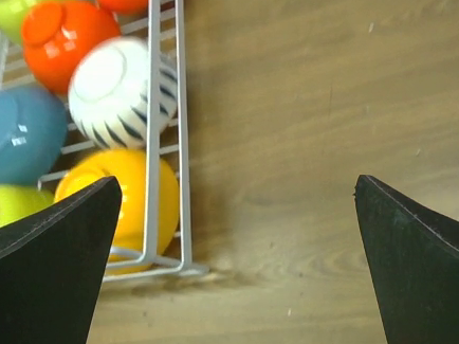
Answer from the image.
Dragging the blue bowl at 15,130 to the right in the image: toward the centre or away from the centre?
Toward the centre

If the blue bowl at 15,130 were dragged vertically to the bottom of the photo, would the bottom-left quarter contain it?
Yes

